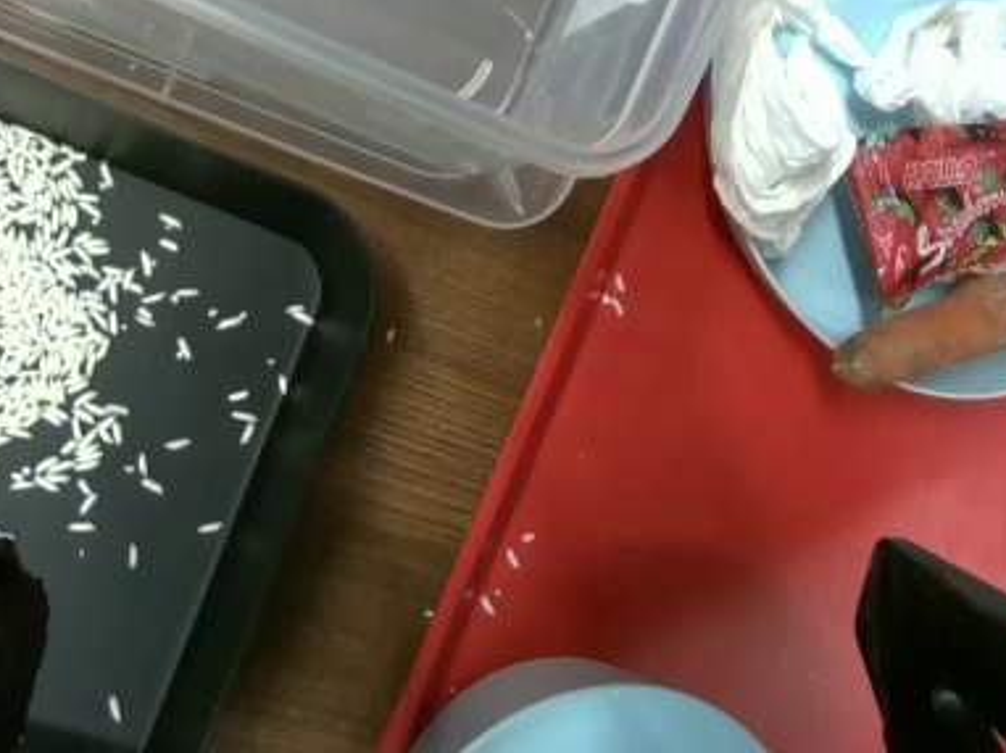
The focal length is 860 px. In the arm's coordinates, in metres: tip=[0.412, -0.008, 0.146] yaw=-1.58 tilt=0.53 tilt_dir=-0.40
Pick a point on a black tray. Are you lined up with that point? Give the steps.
Black tray: at (254, 477)
Spot straight below the gripper: (339, 428)
Gap right in the image ≈ -0.022 m
Gap up in the image ≈ -0.016 m
Image right, in the arm's axes = (cos(yaw), sin(yaw)) = (cos(-1.58), sin(-1.58)) = (-0.009, -1.000)
Image up, in the arm's axes = (-sin(yaw), cos(yaw)) = (1.000, -0.009)
Move = gap right × image right + gap up × image up = -0.022 × (-0.009, -1.000) + (-0.016) × (1.000, -0.009) = (-0.016, 0.022) m
New position = tip + move = (0.412, -0.008) + (-0.016, 0.022) = (0.396, 0.014) m
Distance to move = √((-0.016)² + 0.022²) = 0.027 m
Lined up (within 0.02 m)? 0.027 ≥ 0.02, so no
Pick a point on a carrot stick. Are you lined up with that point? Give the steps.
Carrot stick: at (1004, 306)
Spot straight below the gripper: (339, 428)
Gap right in the image ≈ 0.195 m
Gap up in the image ≈ 0.034 m
Image right, in the arm's axes = (cos(yaw), sin(yaw)) = (cos(-1.58), sin(-1.58)) = (-0.009, -1.000)
Image up, in the arm's axes = (-sin(yaw), cos(yaw)) = (1.000, -0.009)
Move = gap right × image right + gap up × image up = 0.195 × (-0.009, -1.000) + 0.034 × (1.000, -0.009) = (0.032, -0.195) m
New position = tip + move = (0.412, -0.008) + (0.032, -0.195) = (0.444, -0.203) m
Distance to move = √(0.032² + (-0.195)²) = 0.198 m
Lined up (within 0.02 m)? 0.198 ≥ 0.02, so no
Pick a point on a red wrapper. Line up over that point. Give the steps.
Red wrapper: at (1004, 188)
Spot straight below the gripper: (339, 428)
Gap right in the image ≈ 0.203 m
Gap up in the image ≈ 0.070 m
Image right, in the arm's axes = (cos(yaw), sin(yaw)) = (cos(-1.58), sin(-1.58)) = (-0.009, -1.000)
Image up, in the arm's axes = (-sin(yaw), cos(yaw)) = (1.000, -0.009)
Move = gap right × image right + gap up × image up = 0.203 × (-0.009, -1.000) + 0.070 × (1.000, -0.009) = (0.068, -0.204) m
New position = tip + move = (0.412, -0.008) + (0.068, -0.204) = (0.480, -0.212) m
Distance to move = √(0.068² + (-0.204)²) = 0.215 m
Lined up before moving (within 0.02 m)? 0.215 ≥ 0.02, so no
